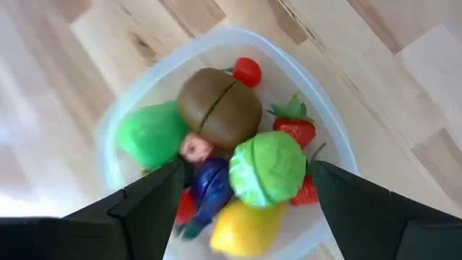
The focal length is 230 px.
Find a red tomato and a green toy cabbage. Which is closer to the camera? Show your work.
Red tomato: at (247, 71), depth ~ 18.0 cm
Green toy cabbage: at (268, 159), depth ~ 14.2 cm
Comparison: 14.2 < 18.0
Answer: green toy cabbage
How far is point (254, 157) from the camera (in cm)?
14.4
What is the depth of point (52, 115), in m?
0.235
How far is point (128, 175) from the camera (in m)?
0.220
